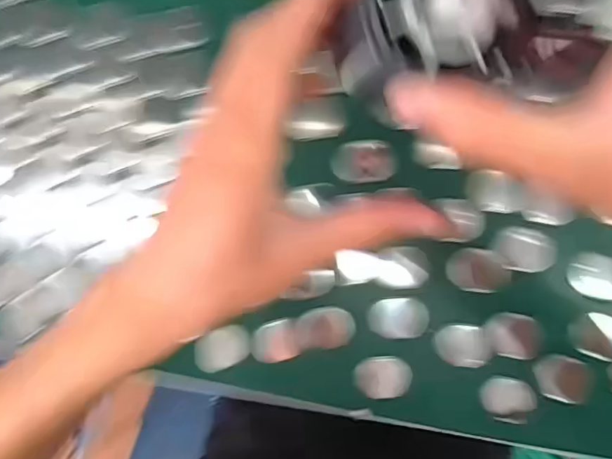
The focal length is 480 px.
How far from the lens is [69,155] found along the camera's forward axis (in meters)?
0.352

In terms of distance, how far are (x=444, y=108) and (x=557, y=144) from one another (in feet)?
0.117

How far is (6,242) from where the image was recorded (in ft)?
1.137

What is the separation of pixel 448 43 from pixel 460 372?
0.840 ft

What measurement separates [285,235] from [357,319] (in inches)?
7.23

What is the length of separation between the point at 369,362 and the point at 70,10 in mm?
345

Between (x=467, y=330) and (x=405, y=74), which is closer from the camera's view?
(x=405, y=74)

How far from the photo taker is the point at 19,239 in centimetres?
34.6

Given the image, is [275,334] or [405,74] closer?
[405,74]

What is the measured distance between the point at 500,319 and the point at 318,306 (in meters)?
0.132

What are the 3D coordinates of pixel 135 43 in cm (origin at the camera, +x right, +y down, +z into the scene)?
(-13.0, -14.0, 36.3)

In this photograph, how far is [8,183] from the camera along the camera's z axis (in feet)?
1.140

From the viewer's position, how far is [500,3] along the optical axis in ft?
0.561

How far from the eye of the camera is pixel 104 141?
0.358 meters

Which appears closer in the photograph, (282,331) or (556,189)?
(556,189)

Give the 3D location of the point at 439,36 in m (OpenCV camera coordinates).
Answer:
(0.044, -0.063, 0.167)

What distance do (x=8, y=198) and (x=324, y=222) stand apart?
11.05 inches

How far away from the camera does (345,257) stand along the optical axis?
1.168ft

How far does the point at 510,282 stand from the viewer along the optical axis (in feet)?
1.192

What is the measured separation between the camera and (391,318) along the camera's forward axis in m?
0.353

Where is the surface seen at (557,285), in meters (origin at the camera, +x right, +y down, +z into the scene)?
(0.180, 0.041, 0.363)
